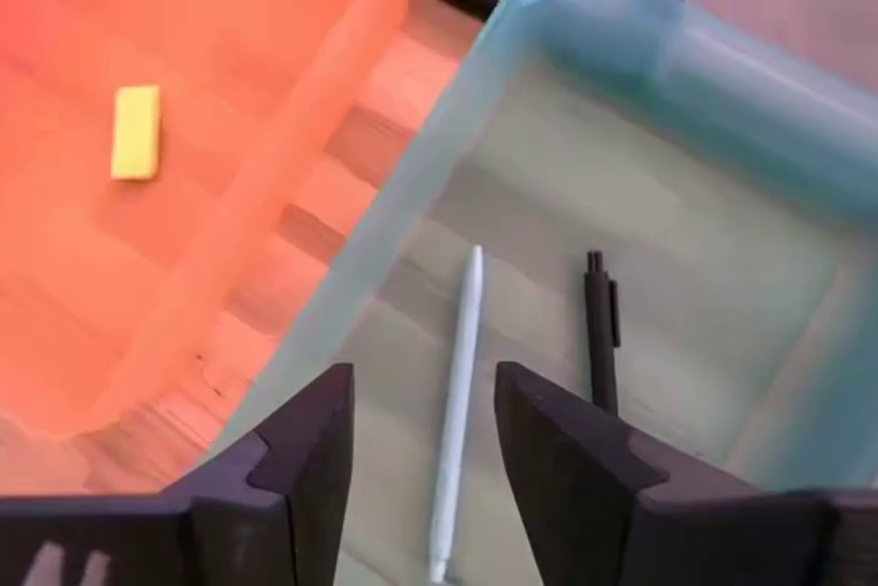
### gripper-frame offset to the white pen at <456, 409>? Give it in cm.
Right: 2.2 cm, then down: 7.4 cm, then forward: 10.6 cm.

### Tell me whether the black pen at <599, 331> is left or right of the end effector.
Right.

### If we only count the gripper's forward direction, how far is the black pen at <599, 331> from the fingertips? Give it in cm.
~11.4 cm.

